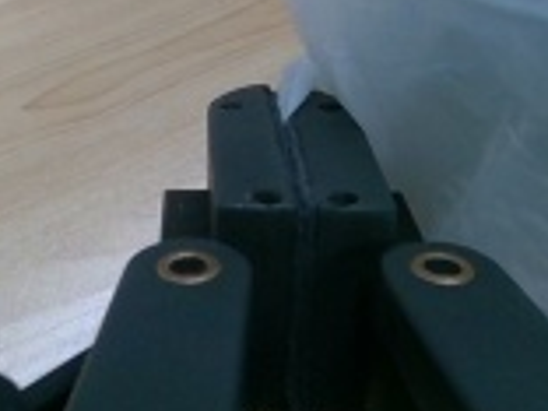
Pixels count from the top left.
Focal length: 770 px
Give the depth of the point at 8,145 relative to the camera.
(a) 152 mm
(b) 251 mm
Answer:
(b)
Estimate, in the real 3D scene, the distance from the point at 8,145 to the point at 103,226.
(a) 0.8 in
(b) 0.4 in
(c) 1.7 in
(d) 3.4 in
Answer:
(c)
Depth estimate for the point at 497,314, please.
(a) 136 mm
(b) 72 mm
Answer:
(b)
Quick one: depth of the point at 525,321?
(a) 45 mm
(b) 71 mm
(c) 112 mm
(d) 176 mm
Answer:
(b)
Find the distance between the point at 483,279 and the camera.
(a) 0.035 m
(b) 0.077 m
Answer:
(b)
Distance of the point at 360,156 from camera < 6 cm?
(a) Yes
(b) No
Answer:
(b)
